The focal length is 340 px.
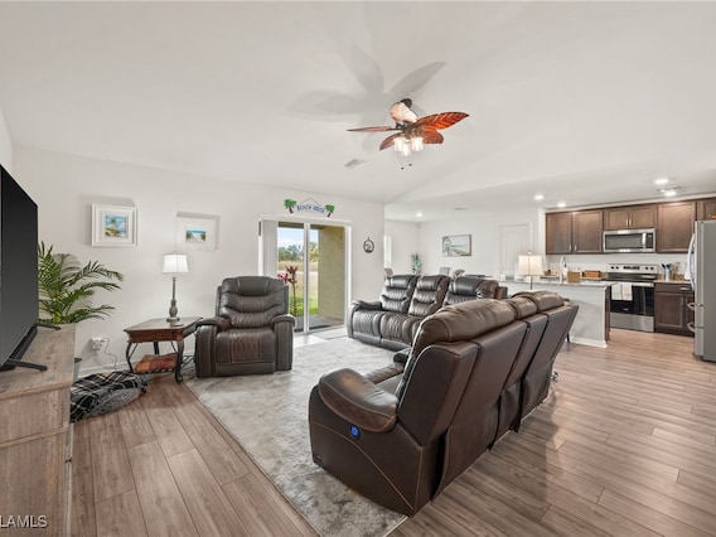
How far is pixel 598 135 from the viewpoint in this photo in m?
4.02

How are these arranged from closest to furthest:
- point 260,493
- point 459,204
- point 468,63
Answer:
point 260,493, point 468,63, point 459,204

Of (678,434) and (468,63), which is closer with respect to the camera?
(678,434)

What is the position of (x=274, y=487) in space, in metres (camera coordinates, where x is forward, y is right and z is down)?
(1.89, -0.47, 1.22)

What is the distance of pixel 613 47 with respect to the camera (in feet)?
9.55

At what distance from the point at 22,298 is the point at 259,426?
163cm

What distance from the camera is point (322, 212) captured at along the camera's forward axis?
234 inches

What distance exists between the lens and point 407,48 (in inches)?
109

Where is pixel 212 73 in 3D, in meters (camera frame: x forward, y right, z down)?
(2.85, -1.21, -1.63)

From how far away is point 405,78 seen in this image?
10.6 ft

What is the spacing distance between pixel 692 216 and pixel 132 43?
7824mm

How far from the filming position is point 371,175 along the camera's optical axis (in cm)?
548

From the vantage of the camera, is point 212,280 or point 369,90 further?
point 212,280

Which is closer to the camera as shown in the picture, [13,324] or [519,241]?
[13,324]

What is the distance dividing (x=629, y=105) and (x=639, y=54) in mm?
753

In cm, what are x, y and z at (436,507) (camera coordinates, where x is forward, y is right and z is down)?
(173, 41, 123)

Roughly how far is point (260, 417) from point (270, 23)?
2.94 meters

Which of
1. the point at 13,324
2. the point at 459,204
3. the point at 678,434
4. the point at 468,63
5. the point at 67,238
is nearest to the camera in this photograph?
the point at 13,324

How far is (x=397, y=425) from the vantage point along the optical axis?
5.18 feet

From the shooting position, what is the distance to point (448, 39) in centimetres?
273

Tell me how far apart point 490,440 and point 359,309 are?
3231 mm

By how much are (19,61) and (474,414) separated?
3856mm

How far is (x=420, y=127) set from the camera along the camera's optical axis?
310cm
